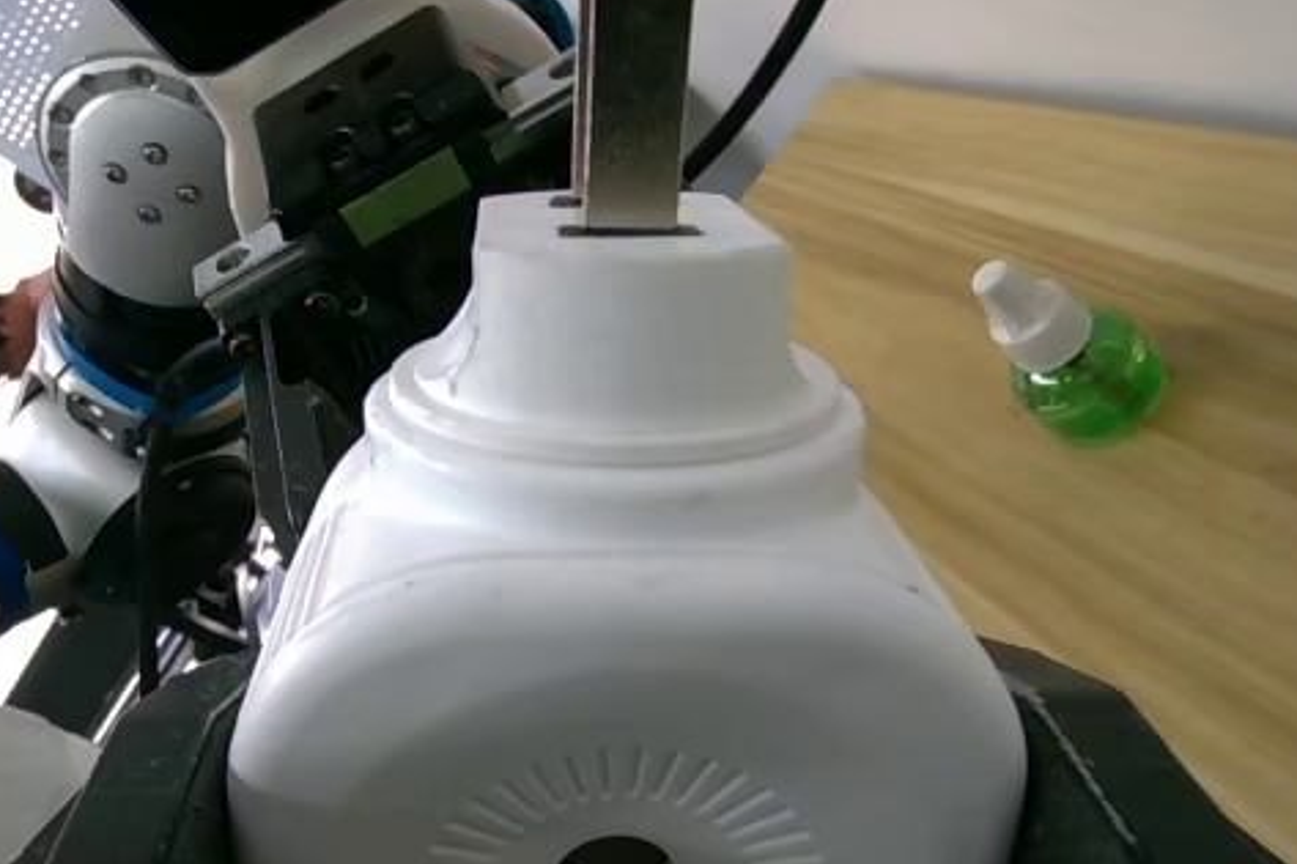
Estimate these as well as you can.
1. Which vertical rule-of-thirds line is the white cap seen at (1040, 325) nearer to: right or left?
right
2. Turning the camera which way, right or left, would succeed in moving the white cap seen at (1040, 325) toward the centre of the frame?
right
